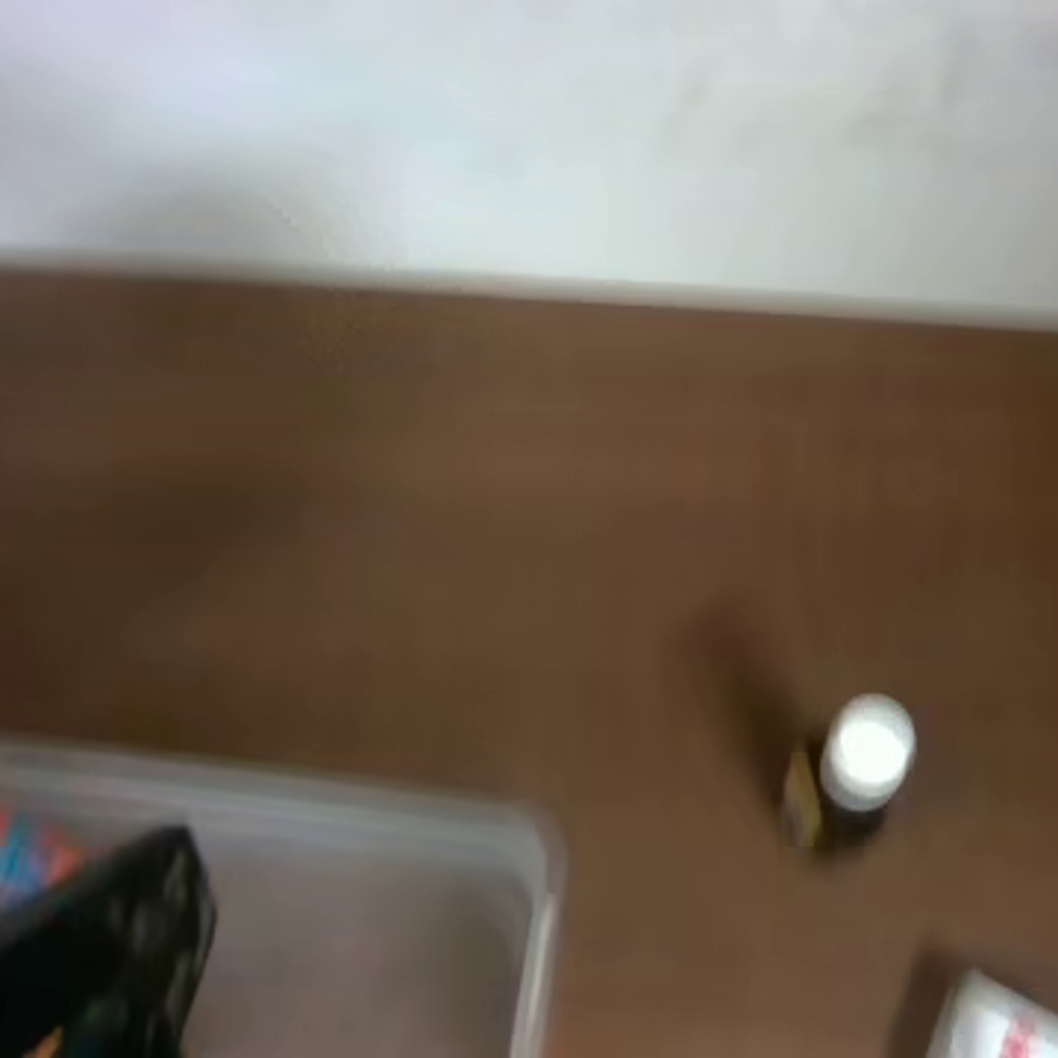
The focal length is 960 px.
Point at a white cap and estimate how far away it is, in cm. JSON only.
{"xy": [868, 745], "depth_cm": 36.0}
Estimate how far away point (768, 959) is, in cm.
42.3
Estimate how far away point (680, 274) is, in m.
0.615
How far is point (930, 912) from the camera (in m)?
0.438
